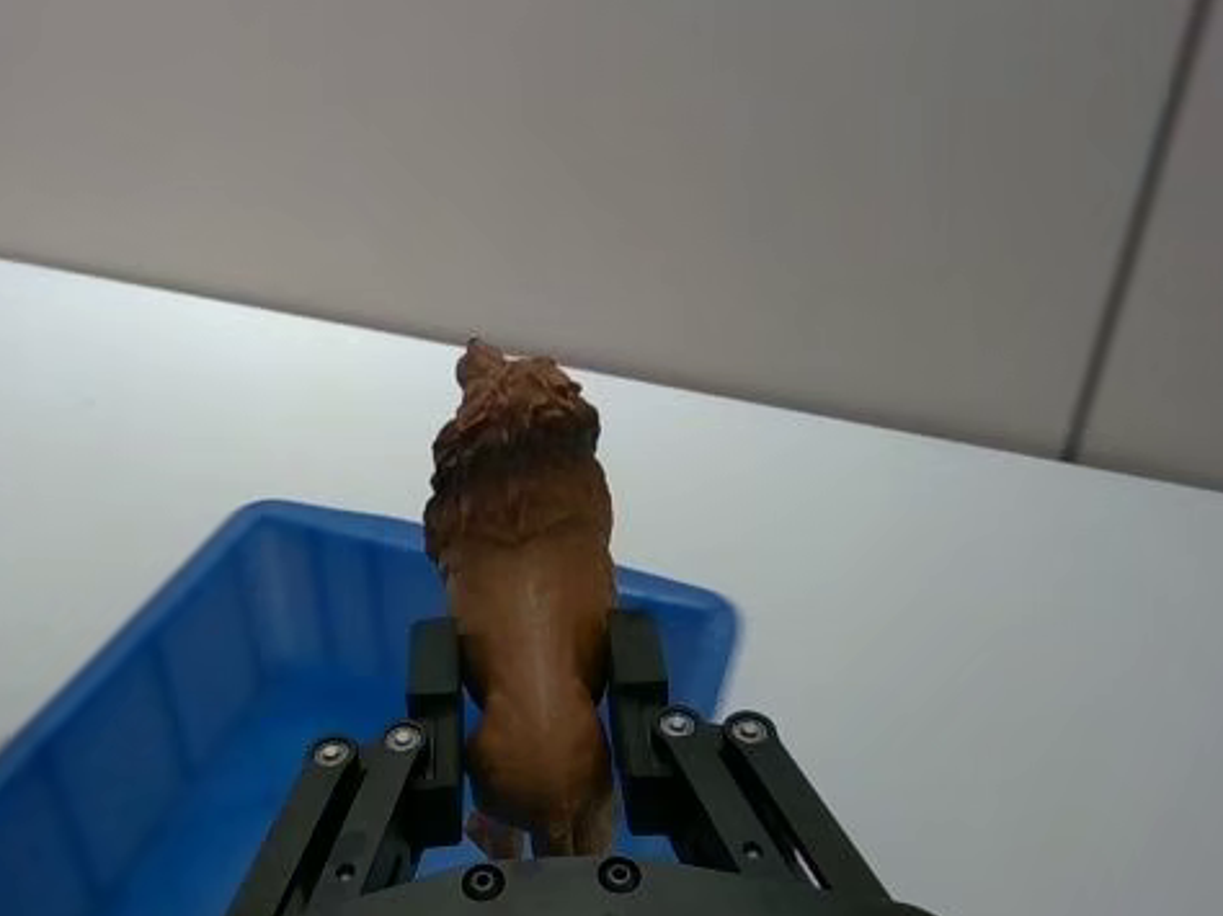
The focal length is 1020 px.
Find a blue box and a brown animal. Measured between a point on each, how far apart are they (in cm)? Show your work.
Blue box: pixel (91, 852), depth ≈ 29.8 cm
Brown animal: pixel (517, 517), depth ≈ 16.8 cm
Offset in the image plane ≈ 17.0 cm
Depth offset = 29.8 − 16.8 = 13.0 cm
Straight-line distance = √(offset in the image plane² + depth offset²) = √(17.0² + 13.0²) = 21.4 cm
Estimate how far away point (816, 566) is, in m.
0.439
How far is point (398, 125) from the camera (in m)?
0.576
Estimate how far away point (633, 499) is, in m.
0.484
